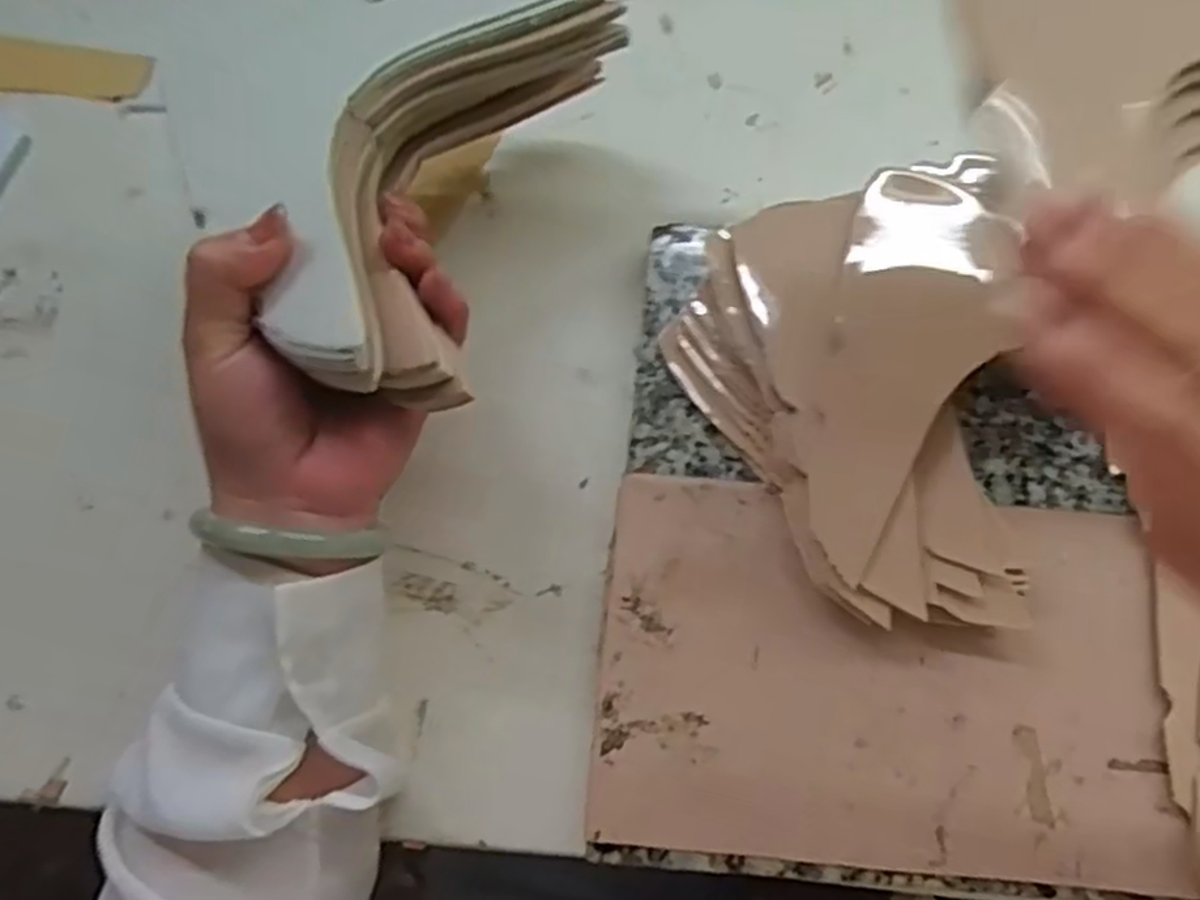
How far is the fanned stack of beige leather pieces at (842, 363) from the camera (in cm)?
36.3
